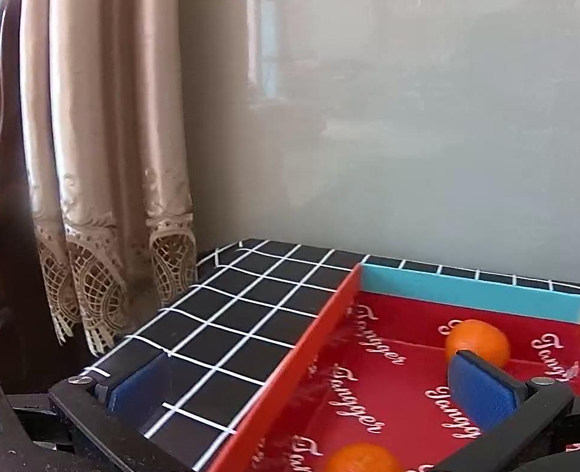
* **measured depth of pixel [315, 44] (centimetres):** 47.8
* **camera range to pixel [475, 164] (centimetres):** 44.7
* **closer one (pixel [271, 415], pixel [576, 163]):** pixel [271, 415]
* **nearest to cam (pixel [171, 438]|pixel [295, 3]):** pixel [171, 438]
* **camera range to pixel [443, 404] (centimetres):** 24.9
